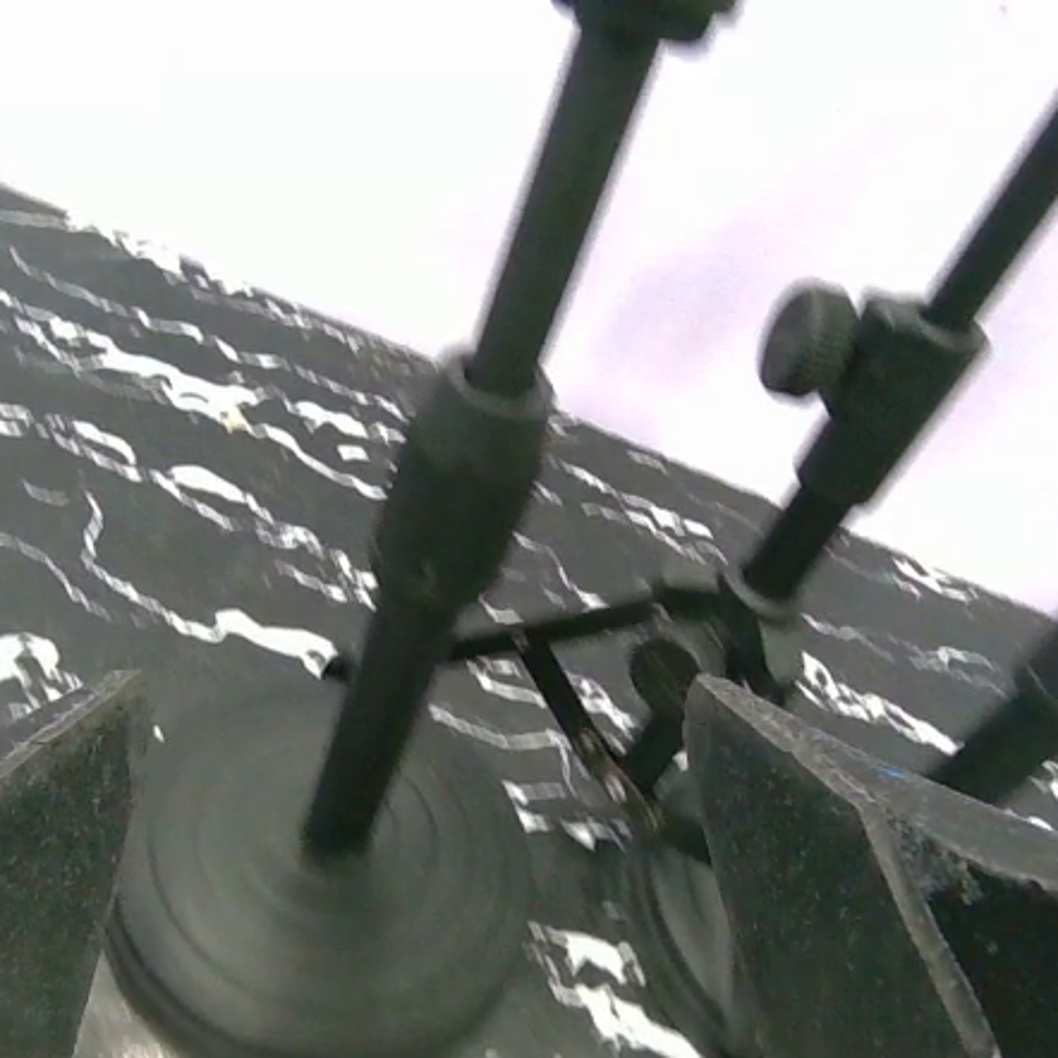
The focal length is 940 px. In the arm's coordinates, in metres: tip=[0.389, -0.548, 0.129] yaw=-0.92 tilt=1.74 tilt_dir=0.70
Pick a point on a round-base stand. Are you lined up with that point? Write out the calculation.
Round-base stand: pixel (307, 975)
Spot straight below the gripper: (309, 972)
Gap right in the image ~ -0.001 m
Gap up in the image ~ -0.001 m
Image right, in the arm's axes = (cos(yaw), sin(yaw)) = (cos(-0.92), sin(-0.92)) = (0.606, -0.796)
Image up, in the arm's axes = (-sin(yaw), cos(yaw)) = (0.796, 0.606)
Move = gap right * image right + gap up * image up = -0.001 * (0.606, -0.796) + (-0.001) * (0.796, 0.606) = (-0.001, 0.000) m
Target = tip + move = (0.389, -0.548) + (-0.001, 0.000) = (0.388, -0.548) m
Length of the move = sqrt((-0.001)**2 + 0.000**2) = 0.001 m
Lined up (within 0.02 m)? 0.001 < 0.02, so yes
